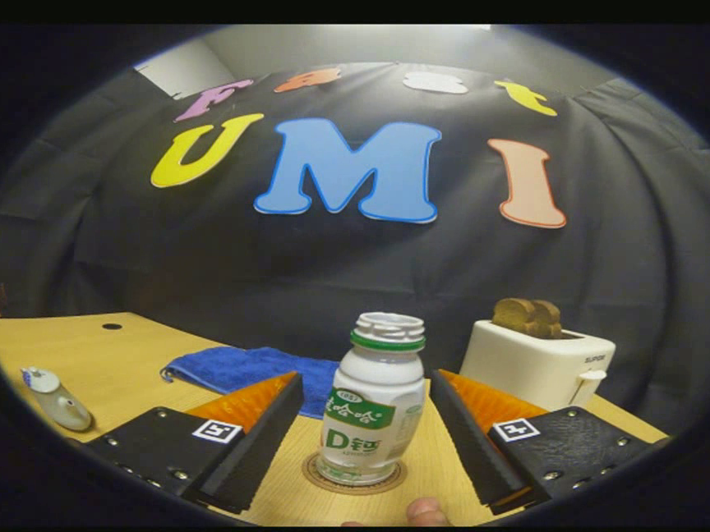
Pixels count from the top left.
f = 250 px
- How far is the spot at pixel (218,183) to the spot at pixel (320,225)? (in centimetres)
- 30.6 cm
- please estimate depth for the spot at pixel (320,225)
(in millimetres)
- 479 mm
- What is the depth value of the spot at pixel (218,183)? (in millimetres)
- 508 mm
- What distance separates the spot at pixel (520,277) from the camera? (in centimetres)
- 43.2 cm
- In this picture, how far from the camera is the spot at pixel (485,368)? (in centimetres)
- 31.6 cm
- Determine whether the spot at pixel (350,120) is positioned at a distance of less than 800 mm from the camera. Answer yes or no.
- yes
